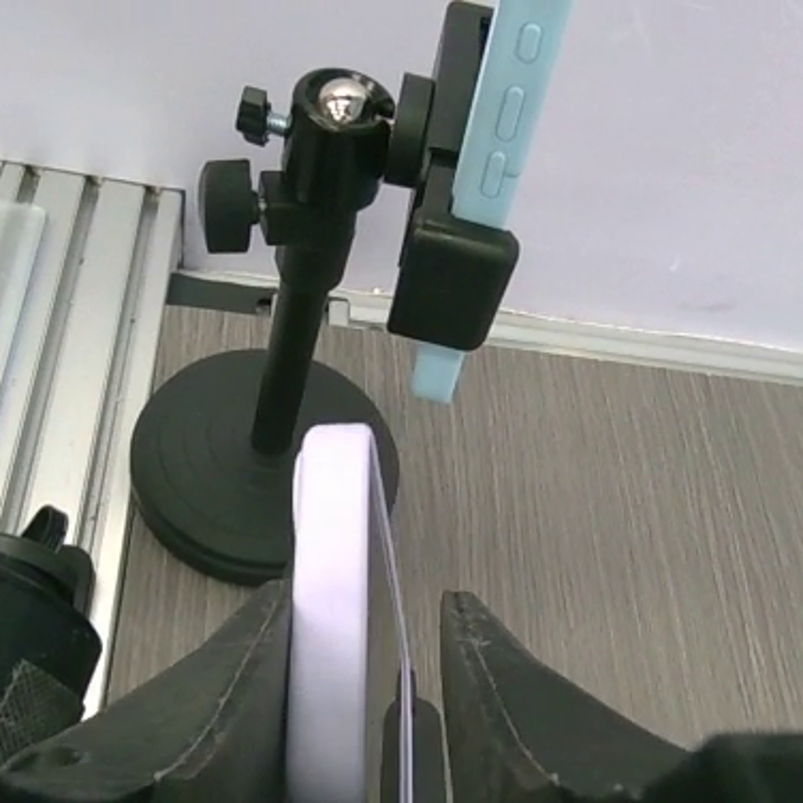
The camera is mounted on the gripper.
Query: How far do the fingertips need to slide left or right to match up with the phone stand seen at (223,426)? Use inches.
Result: Left by 2.5 inches
Query: The phone stand seen at (223,426): still ahead of the fingertips after they advance 4 inches in the direction they face?
Result: Yes
